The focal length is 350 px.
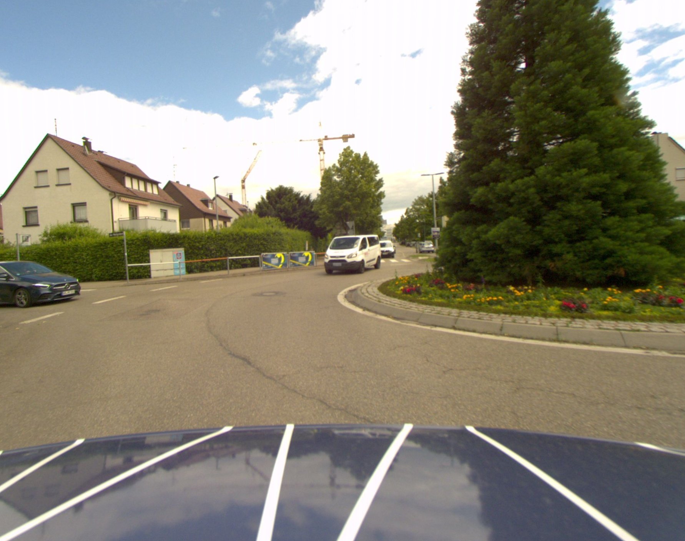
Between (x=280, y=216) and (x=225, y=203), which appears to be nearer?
(x=280, y=216)

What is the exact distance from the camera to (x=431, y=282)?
444 inches

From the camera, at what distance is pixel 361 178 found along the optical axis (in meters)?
33.5

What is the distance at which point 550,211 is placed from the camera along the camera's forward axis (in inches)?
396

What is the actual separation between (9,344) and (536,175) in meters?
12.0

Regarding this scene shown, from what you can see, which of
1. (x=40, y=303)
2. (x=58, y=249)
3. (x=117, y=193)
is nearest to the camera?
(x=40, y=303)

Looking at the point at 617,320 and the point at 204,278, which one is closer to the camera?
the point at 617,320

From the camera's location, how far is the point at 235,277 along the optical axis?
18321 millimetres

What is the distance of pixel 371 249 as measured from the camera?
64.2ft

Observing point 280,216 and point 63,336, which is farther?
point 280,216

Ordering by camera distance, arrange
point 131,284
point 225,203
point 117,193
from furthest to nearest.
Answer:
1. point 225,203
2. point 117,193
3. point 131,284

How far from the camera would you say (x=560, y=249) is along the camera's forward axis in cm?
898

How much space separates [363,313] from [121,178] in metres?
27.0

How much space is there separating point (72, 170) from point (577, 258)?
31.1 m

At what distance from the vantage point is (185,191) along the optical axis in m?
40.8

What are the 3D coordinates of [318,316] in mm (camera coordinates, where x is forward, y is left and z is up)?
(8601, 673, -1097)

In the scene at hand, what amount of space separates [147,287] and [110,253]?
206 inches

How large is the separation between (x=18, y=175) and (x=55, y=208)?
4.06m

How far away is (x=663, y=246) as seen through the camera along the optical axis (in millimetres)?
9280

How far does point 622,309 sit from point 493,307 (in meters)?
2.22

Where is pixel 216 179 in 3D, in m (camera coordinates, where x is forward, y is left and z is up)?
(21.43, 8.28, 5.92)

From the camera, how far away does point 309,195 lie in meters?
37.5

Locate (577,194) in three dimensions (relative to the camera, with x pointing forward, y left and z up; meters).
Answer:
(8.50, -5.05, 1.69)
